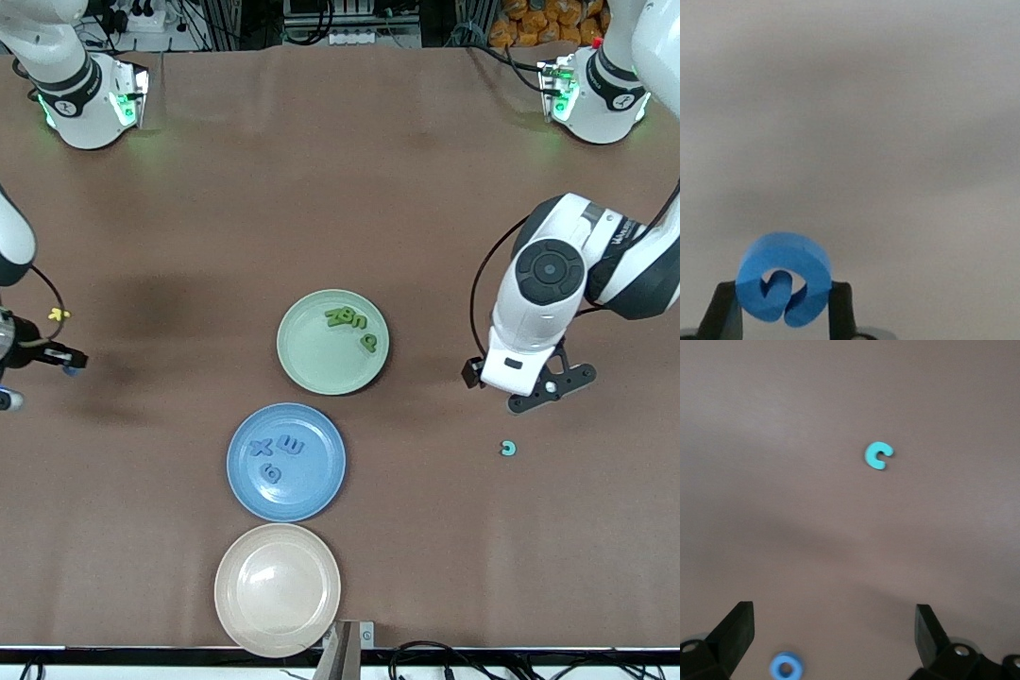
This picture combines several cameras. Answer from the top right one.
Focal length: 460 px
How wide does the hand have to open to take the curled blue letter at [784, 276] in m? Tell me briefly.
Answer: My estimate is 0.030 metres.
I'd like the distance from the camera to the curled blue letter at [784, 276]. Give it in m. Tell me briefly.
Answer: Close to 0.155 metres.
